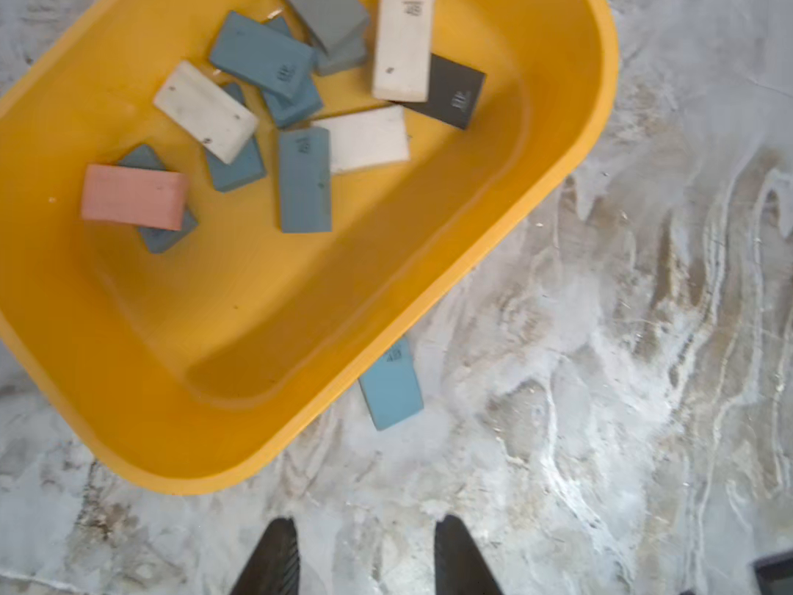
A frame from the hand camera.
**The arm must reach the white eraser located at (x=194, y=101), starting from the blue eraser located at (x=389, y=380); which direction across the image is that, left or right?**
left

**To set a sponge in the opposite half of the image from the white eraser located at (x=194, y=101), should the robot put it in the left or right half?**
right

**Scanning this photo from top to bottom, which do you reach first, the white eraser located at (x=194, y=101) or the blue eraser located at (x=389, y=380)?**
the white eraser

